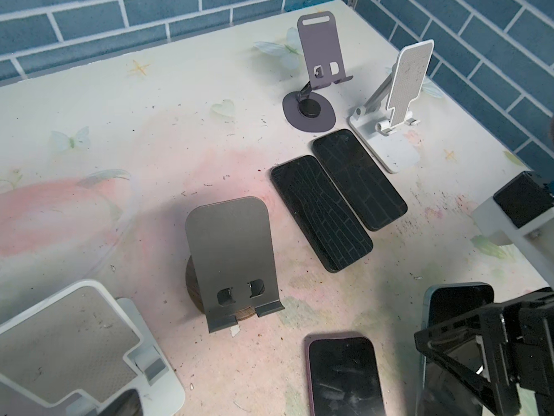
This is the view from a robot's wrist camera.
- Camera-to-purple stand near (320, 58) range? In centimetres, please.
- 37.5cm
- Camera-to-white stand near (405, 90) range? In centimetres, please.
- 38.6cm
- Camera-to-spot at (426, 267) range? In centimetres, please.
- 34.3cm
